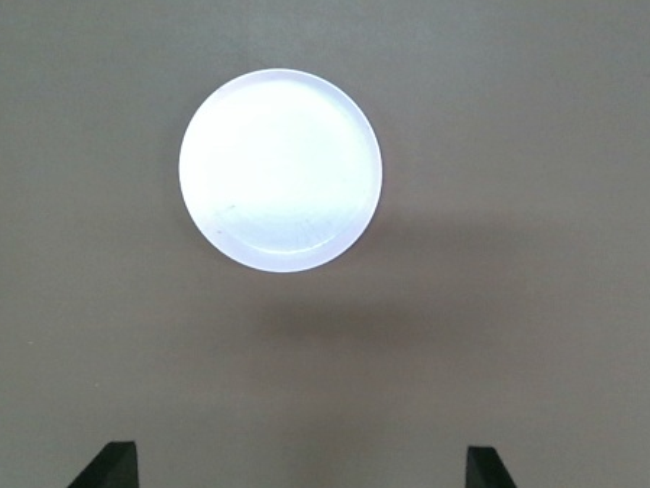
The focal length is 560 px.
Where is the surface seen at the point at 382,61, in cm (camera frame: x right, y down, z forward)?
(5.3, -16.5, 50.7)

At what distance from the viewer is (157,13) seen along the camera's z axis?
504mm

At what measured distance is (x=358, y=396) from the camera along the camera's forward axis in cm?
58.2

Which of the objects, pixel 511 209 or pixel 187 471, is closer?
pixel 511 209

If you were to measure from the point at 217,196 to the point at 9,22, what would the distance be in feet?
0.781

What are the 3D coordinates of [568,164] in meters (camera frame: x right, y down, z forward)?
(0.230, -0.075, 0.523)

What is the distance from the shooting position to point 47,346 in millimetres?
580

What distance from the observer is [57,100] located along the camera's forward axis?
524 millimetres

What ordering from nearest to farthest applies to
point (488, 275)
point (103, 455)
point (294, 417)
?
point (103, 455) < point (488, 275) < point (294, 417)

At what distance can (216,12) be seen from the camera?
50.2 cm

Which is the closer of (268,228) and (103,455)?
(103,455)

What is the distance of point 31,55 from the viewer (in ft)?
1.690

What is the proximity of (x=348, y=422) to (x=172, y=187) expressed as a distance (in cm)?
30.0

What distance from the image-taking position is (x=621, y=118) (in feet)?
1.680

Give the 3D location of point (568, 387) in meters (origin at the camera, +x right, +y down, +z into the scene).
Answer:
(0.255, 0.150, 0.574)

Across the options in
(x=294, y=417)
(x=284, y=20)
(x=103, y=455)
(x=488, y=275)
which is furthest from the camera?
(x=294, y=417)

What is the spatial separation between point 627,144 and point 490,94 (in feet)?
0.460

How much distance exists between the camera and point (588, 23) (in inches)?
19.48

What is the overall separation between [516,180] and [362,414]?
286 mm

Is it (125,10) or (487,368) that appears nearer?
(125,10)

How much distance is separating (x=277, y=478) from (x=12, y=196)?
39.6 cm

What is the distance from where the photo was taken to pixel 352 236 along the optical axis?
52.6cm

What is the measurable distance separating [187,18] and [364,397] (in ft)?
1.326
